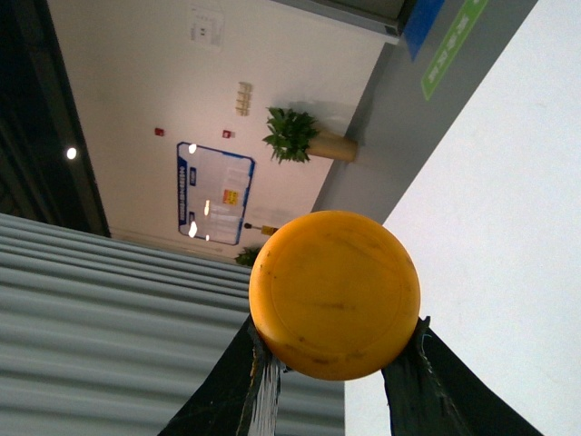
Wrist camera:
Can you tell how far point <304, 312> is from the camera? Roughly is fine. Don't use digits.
eight centimetres
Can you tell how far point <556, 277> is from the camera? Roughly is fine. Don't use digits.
thirty-two centimetres
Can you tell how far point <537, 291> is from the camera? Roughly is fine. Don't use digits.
thirty-three centimetres
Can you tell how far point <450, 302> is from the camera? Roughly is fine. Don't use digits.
forty-six centimetres
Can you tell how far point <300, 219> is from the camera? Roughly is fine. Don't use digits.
eight centimetres
